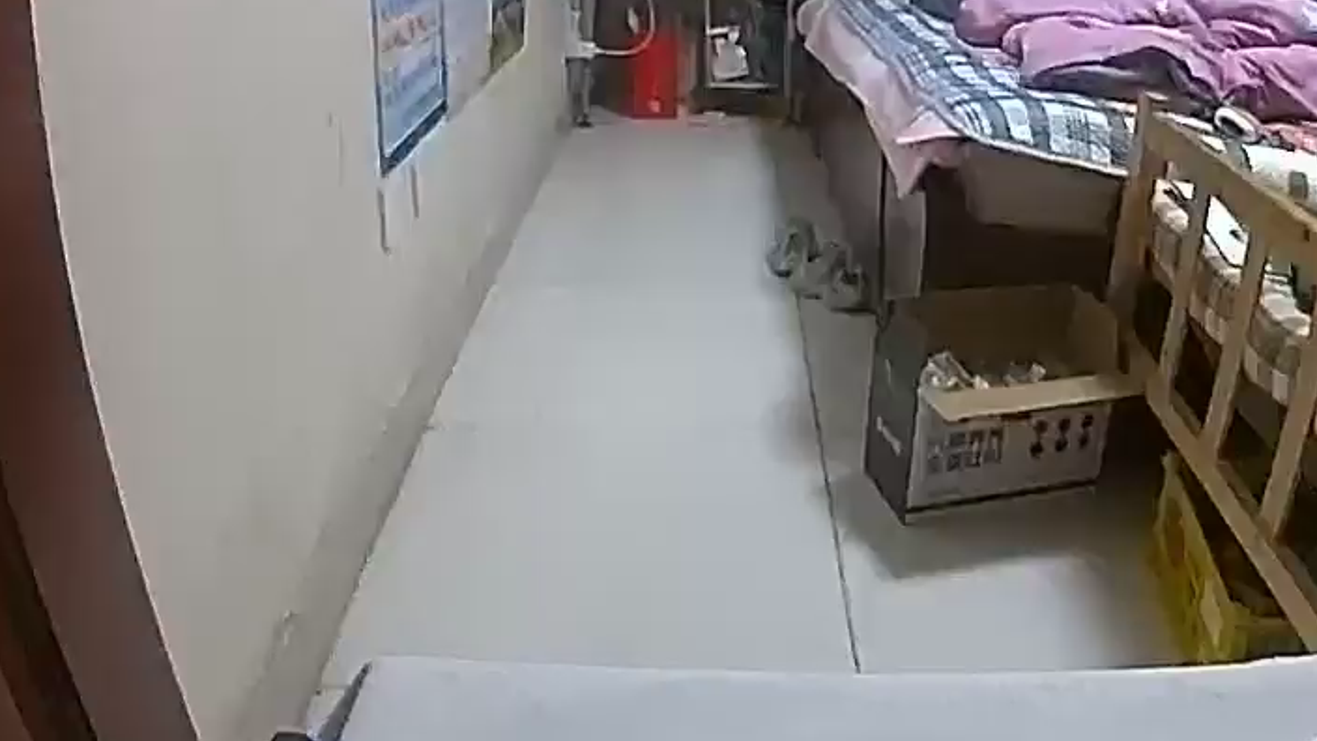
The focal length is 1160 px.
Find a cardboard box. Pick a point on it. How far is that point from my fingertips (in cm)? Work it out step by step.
Where the fingertips would meet: pixel (812, 732), depth ~ 13.1 cm
Cardboard box: pixel (945, 448), depth ~ 141.2 cm
Ahead = object depth - fingertip depth = 141.2 - 13.1 = 128.1 cm
Right of the fingertips ~ 16.1 cm
Down from the fingertips ~ -1.5 cm
Total distance = sqrt(ahead**2 + right**2 + down**2) = sqrt(128.1**2 + 16.1**2 + (-1.5)**2) = 129.1 cm
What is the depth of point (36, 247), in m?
0.447
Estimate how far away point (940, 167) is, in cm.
148.7
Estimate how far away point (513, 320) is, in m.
1.994
